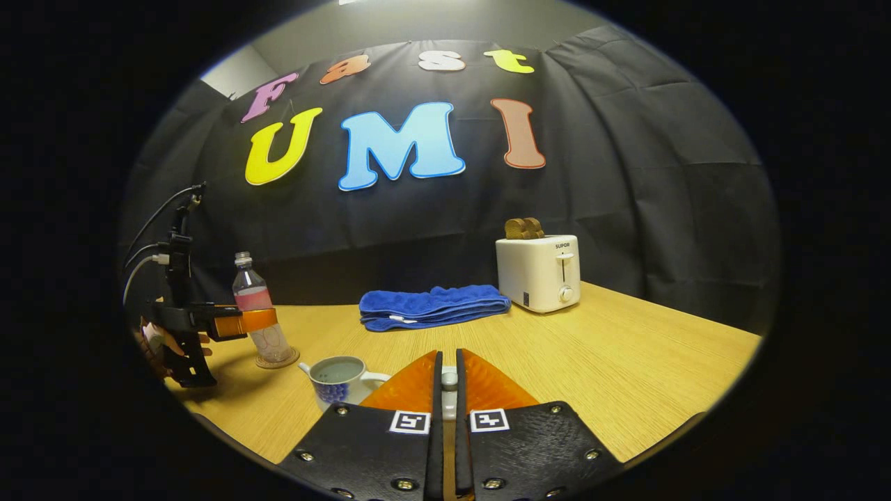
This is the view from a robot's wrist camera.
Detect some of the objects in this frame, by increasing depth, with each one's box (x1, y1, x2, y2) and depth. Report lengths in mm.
white blue mug: [299, 356, 391, 411]; 164 mm
white toaster: [496, 235, 581, 312]; 388 mm
blue towel: [359, 285, 511, 332]; 443 mm
colourful letter cutout: [338, 102, 465, 191]; 585 mm
colourful letter cutout: [491, 99, 545, 168]; 625 mm

